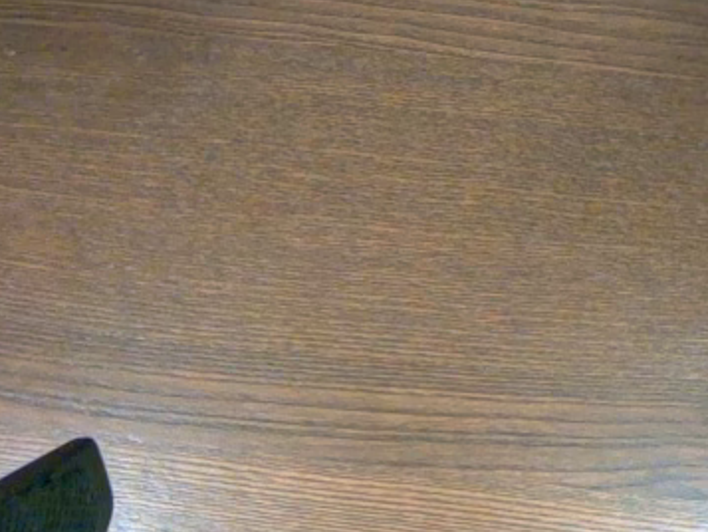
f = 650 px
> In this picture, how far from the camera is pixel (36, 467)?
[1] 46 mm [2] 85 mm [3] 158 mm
[2] 85 mm
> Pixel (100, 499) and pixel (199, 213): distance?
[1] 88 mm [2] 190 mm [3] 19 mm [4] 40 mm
[2] 190 mm
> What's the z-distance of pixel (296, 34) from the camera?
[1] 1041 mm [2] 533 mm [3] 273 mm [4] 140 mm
[3] 273 mm
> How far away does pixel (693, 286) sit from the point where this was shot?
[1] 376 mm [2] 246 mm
[2] 246 mm
